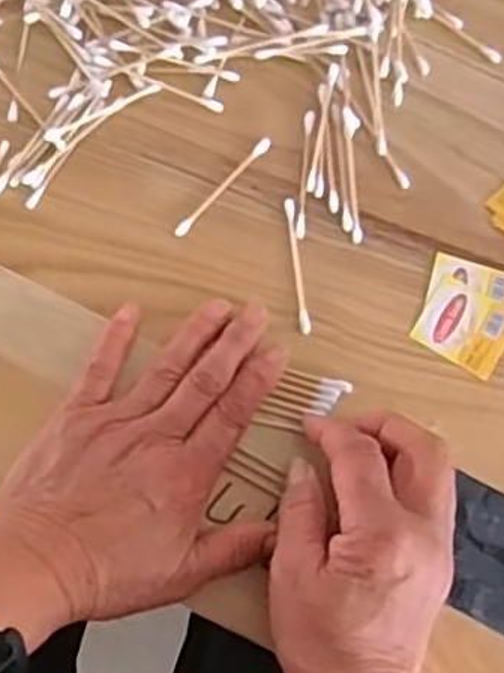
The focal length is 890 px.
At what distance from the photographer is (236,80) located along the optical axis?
0.480m

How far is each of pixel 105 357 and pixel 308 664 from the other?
0.164m

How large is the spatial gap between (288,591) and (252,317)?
5.31 inches

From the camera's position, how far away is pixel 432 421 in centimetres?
44.3

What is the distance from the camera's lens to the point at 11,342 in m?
0.426

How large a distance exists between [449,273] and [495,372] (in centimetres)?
5.5

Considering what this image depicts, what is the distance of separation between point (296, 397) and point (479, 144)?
17.3 cm

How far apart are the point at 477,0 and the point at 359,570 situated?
0.324 meters

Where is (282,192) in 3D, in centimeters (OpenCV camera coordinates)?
(1.5, -7.4, 46.8)

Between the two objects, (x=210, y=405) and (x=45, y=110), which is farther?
(x=45, y=110)

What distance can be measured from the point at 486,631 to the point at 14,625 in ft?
0.715

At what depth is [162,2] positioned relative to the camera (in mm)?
474

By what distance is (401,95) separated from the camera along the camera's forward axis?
0.489 meters

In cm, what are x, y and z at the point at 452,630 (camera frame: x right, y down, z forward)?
(9.2, 13.6, 42.2)

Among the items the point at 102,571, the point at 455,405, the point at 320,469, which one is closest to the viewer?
the point at 102,571

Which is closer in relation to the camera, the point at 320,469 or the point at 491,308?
the point at 320,469

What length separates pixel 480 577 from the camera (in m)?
0.427

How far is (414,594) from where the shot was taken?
1.215 ft

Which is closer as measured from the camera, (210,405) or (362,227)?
(210,405)

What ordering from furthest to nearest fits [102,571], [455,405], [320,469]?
[455,405] → [320,469] → [102,571]

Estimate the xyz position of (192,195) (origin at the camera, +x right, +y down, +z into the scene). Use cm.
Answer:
(-3.1, -7.2, 46.1)

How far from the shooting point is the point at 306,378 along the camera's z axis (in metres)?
0.440

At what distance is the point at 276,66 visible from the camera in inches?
18.98
